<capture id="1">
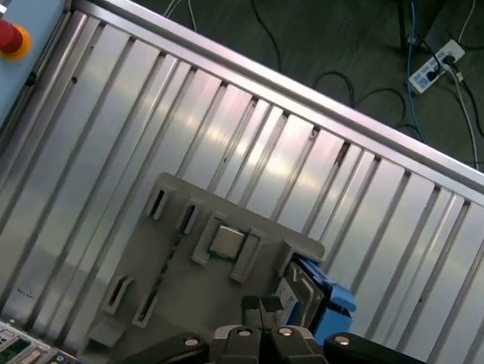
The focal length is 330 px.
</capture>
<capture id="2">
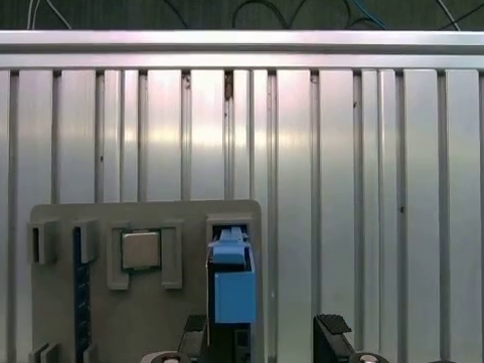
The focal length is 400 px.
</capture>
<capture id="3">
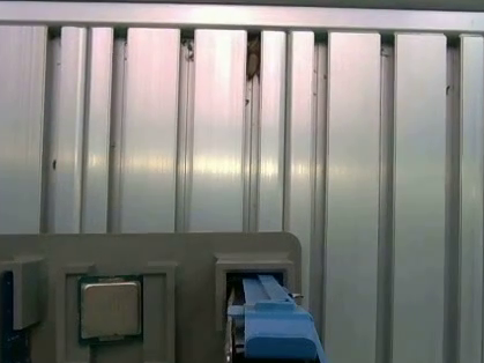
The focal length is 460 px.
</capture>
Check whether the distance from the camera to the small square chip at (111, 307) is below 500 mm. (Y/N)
Y.

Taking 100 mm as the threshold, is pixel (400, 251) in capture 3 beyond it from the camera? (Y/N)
Y.

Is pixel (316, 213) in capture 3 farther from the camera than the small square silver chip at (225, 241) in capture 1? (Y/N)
N.

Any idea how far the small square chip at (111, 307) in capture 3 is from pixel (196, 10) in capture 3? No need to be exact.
About 180 mm.

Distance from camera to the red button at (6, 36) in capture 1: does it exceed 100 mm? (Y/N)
Y.

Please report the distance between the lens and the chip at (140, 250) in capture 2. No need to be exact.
About 347 mm.

